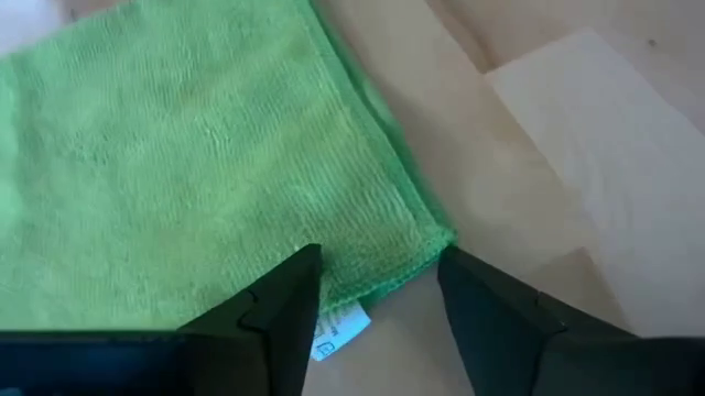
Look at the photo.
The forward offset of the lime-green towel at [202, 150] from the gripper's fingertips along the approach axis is 46 mm.
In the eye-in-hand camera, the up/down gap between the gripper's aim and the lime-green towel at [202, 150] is 26 mm up.
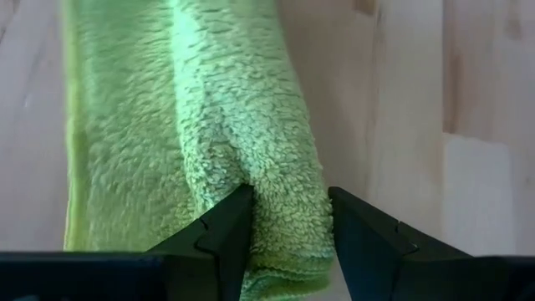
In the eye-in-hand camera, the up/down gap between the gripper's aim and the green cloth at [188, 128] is 31 mm up.
